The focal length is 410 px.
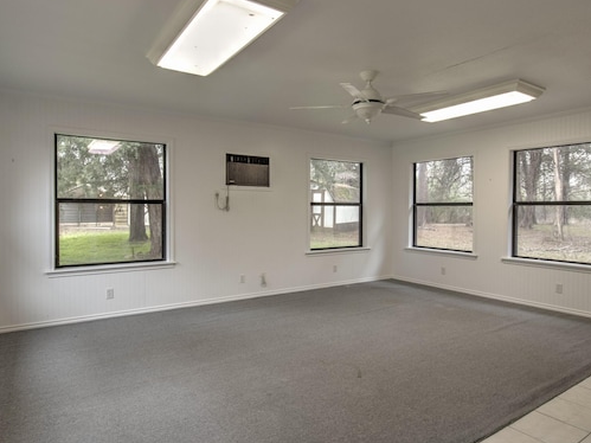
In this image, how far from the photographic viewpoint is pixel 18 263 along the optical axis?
4.21m

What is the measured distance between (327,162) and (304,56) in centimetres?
344

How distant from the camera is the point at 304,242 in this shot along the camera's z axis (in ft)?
20.6

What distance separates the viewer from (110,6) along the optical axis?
2.51m

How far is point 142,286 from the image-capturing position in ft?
16.0

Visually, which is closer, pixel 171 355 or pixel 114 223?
pixel 171 355

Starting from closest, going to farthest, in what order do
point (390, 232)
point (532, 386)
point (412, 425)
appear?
point (412, 425) < point (532, 386) < point (390, 232)

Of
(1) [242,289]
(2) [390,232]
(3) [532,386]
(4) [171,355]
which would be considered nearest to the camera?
(3) [532,386]

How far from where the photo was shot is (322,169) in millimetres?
6554

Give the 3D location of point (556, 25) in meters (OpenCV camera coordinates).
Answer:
(1.71, -1.29, 2.71)

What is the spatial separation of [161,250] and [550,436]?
430 cm

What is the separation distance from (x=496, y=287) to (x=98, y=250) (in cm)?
527

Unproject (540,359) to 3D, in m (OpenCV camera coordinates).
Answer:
(2.08, 1.18, 3.42)

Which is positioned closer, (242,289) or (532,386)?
(532,386)

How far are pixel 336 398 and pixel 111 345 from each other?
2.23 metres

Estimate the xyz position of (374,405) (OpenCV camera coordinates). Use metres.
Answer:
(0.52, 1.21, 2.63)

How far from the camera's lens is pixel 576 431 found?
2.34 meters

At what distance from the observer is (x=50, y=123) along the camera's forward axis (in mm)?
4344

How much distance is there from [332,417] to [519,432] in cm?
108

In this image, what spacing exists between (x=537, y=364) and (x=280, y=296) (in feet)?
11.0

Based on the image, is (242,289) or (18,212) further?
(242,289)

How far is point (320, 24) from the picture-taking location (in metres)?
2.69

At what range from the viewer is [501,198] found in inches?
223
